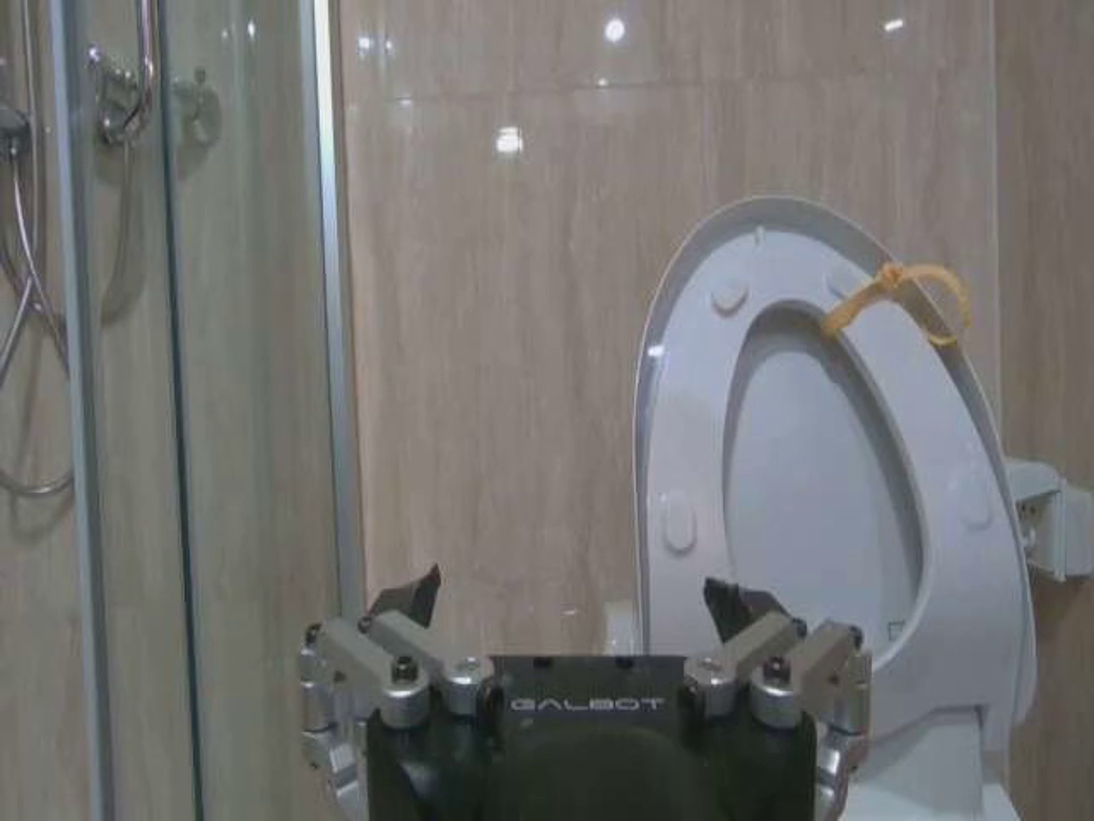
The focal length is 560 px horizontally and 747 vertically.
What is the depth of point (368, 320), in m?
0.92
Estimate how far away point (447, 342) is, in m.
0.91
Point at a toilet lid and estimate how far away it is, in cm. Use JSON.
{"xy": [823, 471], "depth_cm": 62.6}
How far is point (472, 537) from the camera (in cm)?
90.7
